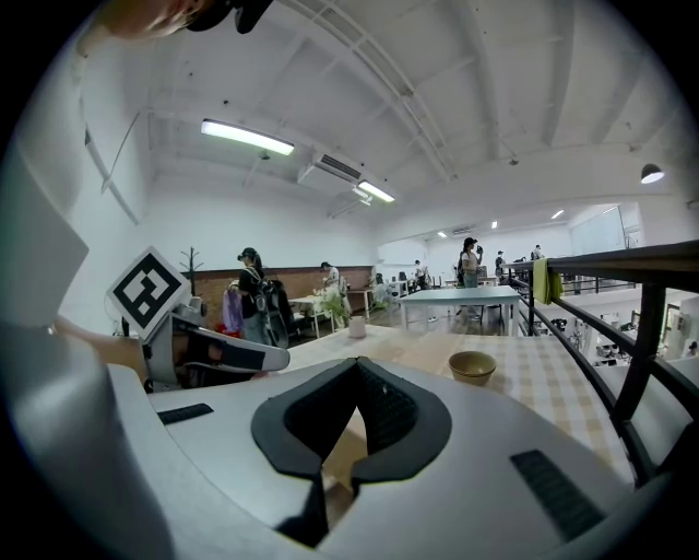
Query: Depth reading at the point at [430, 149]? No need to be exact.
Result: approximately 2.5 meters
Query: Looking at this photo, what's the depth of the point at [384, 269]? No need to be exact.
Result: approximately 5.7 meters
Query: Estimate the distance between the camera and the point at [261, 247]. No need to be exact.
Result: approximately 2.9 meters
